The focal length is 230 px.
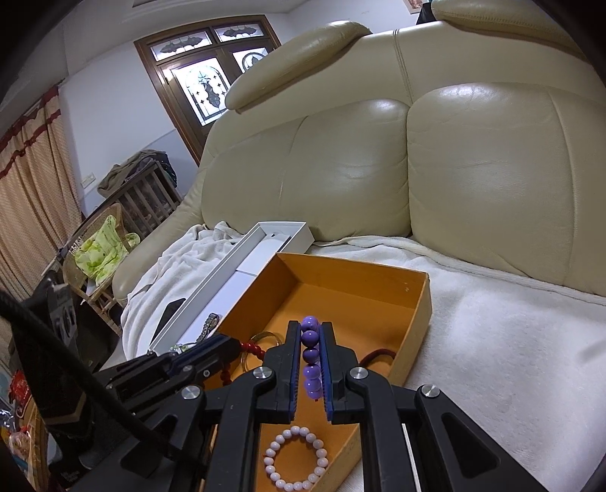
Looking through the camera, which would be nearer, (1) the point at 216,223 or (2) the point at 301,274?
(2) the point at 301,274

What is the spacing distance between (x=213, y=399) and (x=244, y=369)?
220 mm

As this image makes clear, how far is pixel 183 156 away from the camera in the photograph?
217.3 cm

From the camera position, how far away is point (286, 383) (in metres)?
0.076

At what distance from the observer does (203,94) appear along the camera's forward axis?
6.948 feet

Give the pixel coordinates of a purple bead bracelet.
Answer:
(311, 356)

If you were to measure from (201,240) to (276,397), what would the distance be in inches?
29.58

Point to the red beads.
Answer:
(255,349)

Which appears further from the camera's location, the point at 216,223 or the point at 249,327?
the point at 216,223

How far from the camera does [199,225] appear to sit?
2.492 ft

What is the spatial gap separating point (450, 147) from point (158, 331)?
2.012 ft

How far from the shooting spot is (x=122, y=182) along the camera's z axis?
143.4 cm

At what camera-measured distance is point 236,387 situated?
7.0cm

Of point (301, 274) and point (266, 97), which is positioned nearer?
point (301, 274)

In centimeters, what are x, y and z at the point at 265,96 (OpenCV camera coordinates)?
(-12.1, -50.9, 55.1)

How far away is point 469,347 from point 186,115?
308.8 cm

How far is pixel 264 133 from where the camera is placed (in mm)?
549

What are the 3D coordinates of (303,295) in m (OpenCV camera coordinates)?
(-0.004, 0.039, 0.318)

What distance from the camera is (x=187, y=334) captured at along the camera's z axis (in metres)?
0.370
